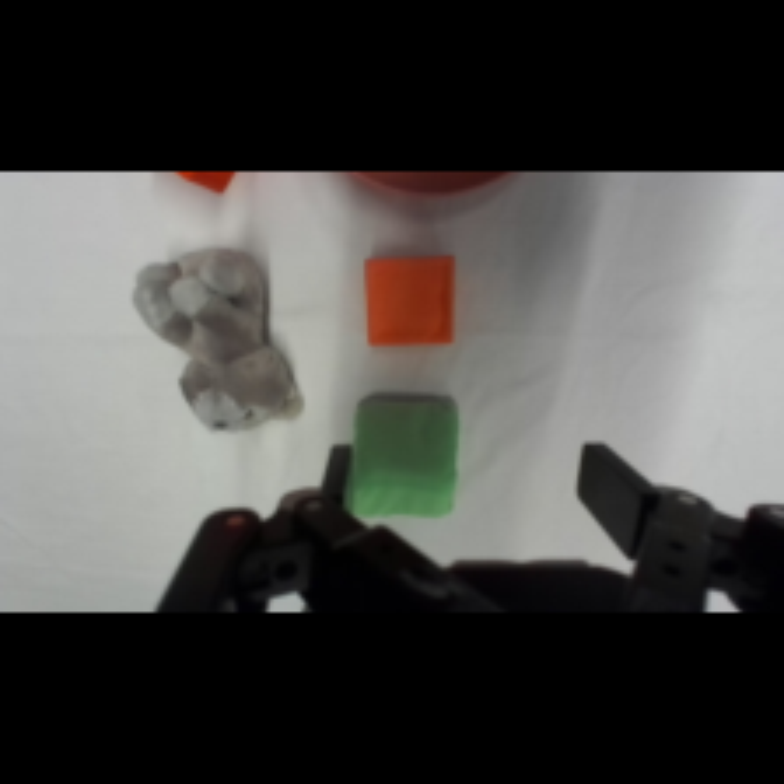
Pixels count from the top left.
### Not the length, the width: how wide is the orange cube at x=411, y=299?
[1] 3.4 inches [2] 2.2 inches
[2] 2.2 inches

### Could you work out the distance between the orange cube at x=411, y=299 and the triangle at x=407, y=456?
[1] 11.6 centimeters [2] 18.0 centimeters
[1] 11.6 centimeters

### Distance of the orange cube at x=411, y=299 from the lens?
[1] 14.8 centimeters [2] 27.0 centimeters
[2] 27.0 centimeters

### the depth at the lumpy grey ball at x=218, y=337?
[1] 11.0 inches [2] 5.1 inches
[1] 11.0 inches

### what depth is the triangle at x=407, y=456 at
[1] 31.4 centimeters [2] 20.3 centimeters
[1] 31.4 centimeters

